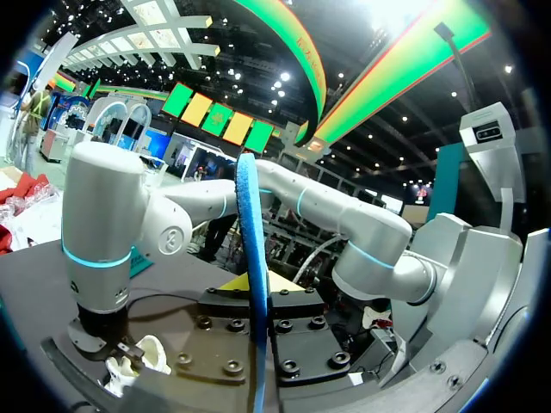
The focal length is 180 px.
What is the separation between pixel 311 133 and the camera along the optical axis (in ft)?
20.267

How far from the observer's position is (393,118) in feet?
14.362

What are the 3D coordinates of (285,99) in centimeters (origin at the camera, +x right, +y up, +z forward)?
(62.1, 376.6, 573.4)

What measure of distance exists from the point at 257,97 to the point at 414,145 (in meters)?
6.196

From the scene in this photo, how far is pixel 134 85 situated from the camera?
5.624m

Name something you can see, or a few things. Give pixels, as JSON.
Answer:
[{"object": "sneaker", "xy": [153, 350]}, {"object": "insole", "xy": [252, 257]}]

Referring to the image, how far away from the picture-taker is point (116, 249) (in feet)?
0.450

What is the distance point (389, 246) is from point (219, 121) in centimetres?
753.3

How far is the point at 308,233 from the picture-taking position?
2336 millimetres

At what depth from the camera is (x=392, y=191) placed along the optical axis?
21.932ft

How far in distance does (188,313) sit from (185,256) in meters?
0.457

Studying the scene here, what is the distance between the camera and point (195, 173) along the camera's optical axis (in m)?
6.474

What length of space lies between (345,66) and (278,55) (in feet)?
6.144

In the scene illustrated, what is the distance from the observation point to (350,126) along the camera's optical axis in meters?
5.139

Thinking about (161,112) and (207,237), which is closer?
(207,237)

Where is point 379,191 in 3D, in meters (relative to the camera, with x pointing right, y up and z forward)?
(4.794, 0.571, 6.817)

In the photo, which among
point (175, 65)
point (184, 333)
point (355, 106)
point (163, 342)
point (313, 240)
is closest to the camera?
point (163, 342)

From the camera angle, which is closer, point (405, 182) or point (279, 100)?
point (279, 100)
